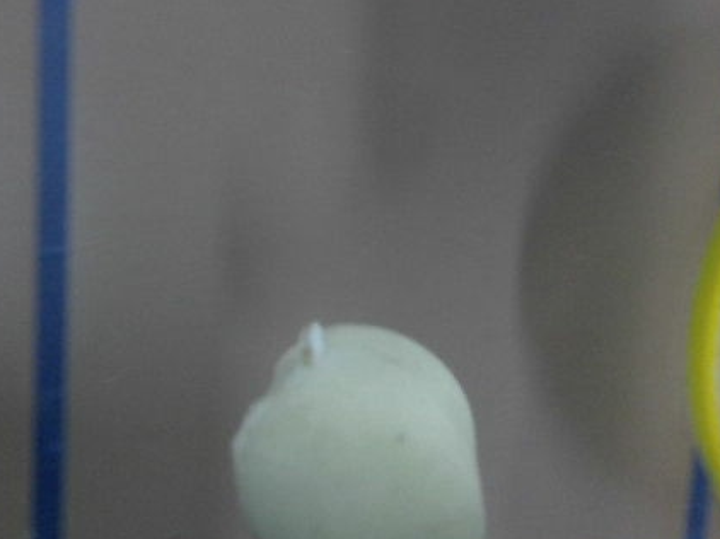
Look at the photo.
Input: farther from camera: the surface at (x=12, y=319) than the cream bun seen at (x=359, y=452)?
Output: yes
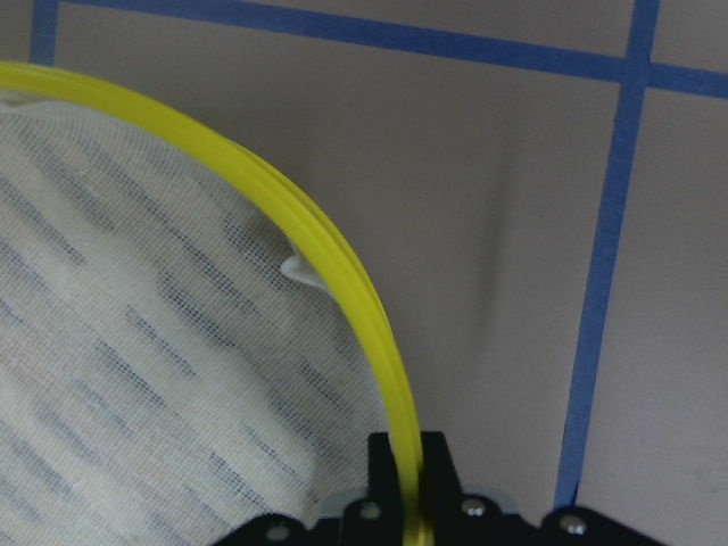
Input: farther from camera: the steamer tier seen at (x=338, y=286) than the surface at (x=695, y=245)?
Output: no
